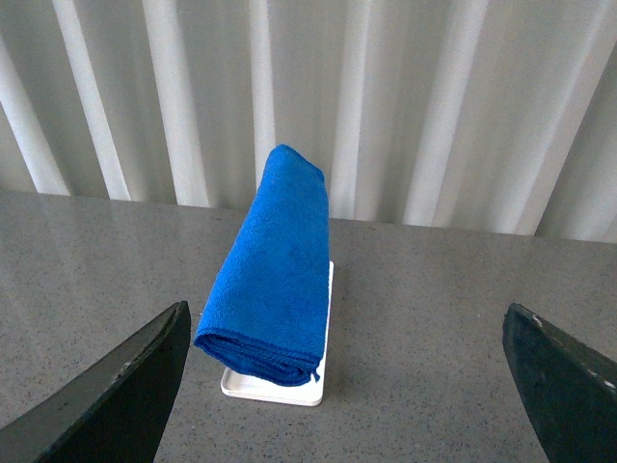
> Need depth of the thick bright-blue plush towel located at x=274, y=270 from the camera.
about 13.3 inches
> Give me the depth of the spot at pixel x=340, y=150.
about 26.4 inches
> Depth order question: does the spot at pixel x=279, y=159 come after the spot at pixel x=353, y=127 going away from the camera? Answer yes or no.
no
